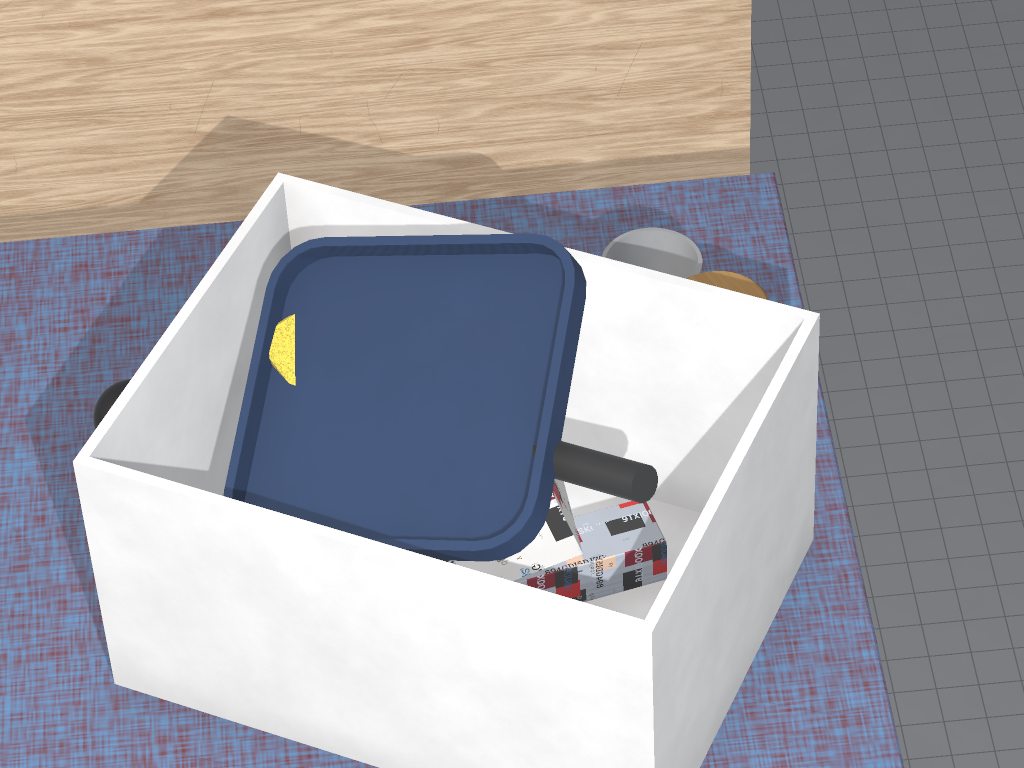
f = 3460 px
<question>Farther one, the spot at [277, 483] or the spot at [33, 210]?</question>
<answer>spot at [33, 210]</answer>
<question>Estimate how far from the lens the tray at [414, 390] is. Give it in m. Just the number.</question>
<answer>2.29</answer>
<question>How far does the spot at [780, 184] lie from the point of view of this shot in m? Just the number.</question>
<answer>4.09</answer>
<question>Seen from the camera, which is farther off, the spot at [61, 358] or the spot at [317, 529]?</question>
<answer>spot at [61, 358]</answer>
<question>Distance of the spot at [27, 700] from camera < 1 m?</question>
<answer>no</answer>
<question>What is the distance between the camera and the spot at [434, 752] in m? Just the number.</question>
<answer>2.28</answer>
